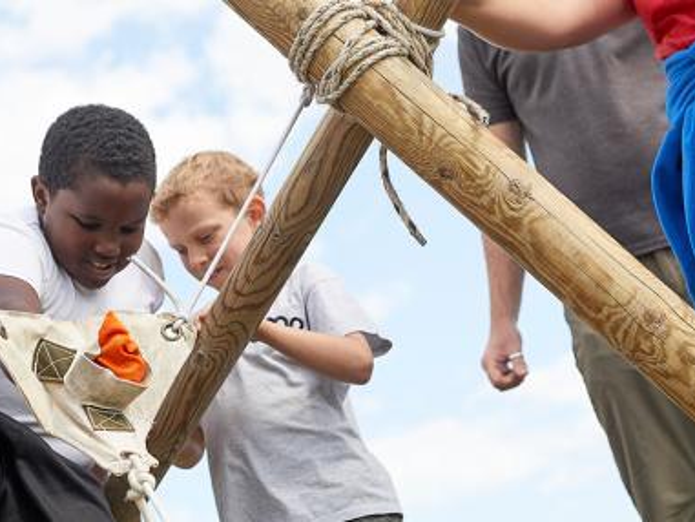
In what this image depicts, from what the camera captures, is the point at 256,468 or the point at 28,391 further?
the point at 256,468

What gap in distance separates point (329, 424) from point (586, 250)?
1.05 metres

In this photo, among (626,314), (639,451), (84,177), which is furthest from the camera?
(639,451)

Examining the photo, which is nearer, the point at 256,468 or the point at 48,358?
the point at 48,358

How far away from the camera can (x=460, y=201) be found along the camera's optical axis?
264cm

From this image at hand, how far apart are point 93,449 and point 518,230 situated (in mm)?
733

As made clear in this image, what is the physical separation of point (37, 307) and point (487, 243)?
4.55 feet

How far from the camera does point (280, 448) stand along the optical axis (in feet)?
11.3

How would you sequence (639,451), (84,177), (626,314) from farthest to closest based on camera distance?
1. (639,451)
2. (84,177)
3. (626,314)

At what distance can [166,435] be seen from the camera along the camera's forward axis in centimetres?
326

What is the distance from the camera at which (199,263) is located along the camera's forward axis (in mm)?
3612

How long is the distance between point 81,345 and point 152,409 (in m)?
0.25

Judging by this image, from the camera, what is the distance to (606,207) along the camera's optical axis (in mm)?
3734

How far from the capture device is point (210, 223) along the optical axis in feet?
11.8

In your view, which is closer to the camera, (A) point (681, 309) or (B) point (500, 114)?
(A) point (681, 309)

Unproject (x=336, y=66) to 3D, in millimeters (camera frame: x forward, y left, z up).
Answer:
(2688, 16, 286)

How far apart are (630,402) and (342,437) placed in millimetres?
643

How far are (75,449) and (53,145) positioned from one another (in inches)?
21.4

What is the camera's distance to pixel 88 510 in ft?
9.75

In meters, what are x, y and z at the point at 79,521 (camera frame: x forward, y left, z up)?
(2.92, 0.43, -0.42)

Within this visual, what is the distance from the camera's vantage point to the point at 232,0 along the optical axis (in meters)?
2.89

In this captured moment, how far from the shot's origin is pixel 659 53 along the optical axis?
280 centimetres

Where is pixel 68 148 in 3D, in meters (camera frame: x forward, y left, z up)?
(3.11, 0.48, 0.19)
